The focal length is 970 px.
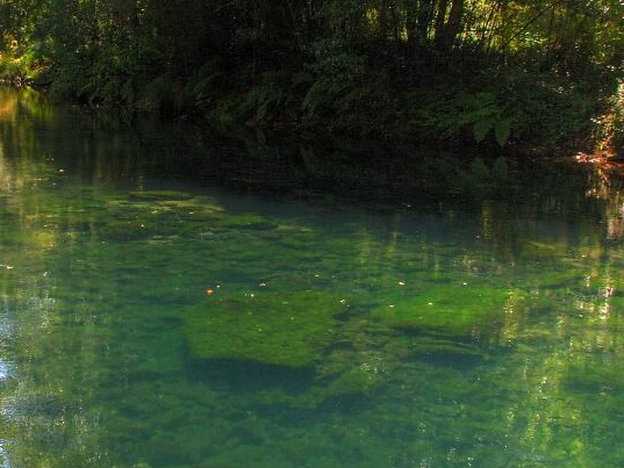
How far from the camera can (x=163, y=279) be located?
31.1 feet

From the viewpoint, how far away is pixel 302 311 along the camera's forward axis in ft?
27.9

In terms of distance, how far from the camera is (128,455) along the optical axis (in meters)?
5.93

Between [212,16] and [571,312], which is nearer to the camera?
[571,312]

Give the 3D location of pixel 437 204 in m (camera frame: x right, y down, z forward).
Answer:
(1.71, -0.41, 13.74)

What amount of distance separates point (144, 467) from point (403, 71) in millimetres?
14830

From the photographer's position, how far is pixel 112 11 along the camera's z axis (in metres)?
22.8

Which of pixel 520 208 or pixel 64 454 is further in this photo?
pixel 520 208

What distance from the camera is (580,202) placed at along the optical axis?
1431 cm

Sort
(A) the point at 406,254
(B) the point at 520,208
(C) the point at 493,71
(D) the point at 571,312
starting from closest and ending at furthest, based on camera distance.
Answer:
1. (D) the point at 571,312
2. (A) the point at 406,254
3. (B) the point at 520,208
4. (C) the point at 493,71

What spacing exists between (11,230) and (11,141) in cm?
814

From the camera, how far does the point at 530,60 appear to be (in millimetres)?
18778

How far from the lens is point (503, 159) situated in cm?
1746

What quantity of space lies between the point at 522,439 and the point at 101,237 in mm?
6195

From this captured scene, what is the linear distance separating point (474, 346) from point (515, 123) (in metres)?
10.7

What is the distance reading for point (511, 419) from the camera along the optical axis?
22.1ft

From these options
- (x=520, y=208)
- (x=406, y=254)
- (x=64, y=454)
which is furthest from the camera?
(x=520, y=208)

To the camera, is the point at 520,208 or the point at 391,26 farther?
the point at 391,26

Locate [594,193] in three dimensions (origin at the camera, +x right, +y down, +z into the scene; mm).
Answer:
(4148, -616, 14986)

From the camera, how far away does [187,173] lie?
1572 cm

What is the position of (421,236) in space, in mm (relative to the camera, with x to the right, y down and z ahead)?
(1277, 21, 11797)

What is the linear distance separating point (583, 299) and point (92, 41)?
19143 mm

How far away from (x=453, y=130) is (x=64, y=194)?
7861 mm
